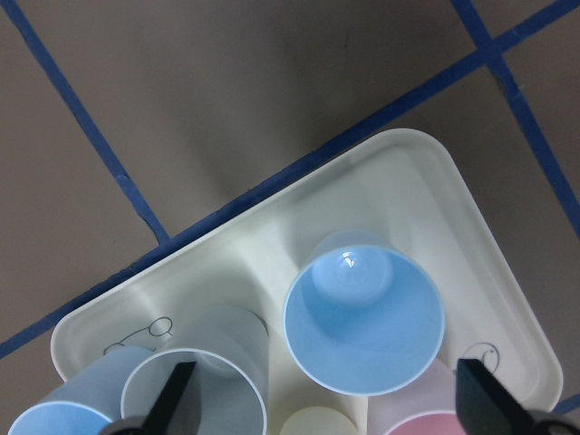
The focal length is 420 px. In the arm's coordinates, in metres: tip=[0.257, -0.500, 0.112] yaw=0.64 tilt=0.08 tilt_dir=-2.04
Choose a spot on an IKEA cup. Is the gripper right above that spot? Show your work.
IKEA cup: pixel (227, 339)
Spot straight below the gripper: (324, 279)
Offset right in the picture ~ -0.053 m
Offset up in the picture ~ -0.016 m
Picture right, in the arm's axes = (cos(yaw), sin(yaw)) = (cos(0.64), sin(0.64)) = (0.802, 0.597)
Picture up, in the arm's axes = (-sin(yaw), cos(yaw)) = (-0.597, 0.802)
Move = offset right * picture right + offset up * picture up = -0.053 * (0.802, 0.597) + (-0.016) * (-0.597, 0.802) = (-0.033, -0.044) m
Goal = tip + move = (0.257, -0.500) + (-0.033, -0.044) = (0.224, -0.544) m
Distance to move = sqrt((-0.033)**2 + (-0.044)**2) = 0.055 m
Lined up (within 0.02 m)? 0.055 >= 0.02, so no
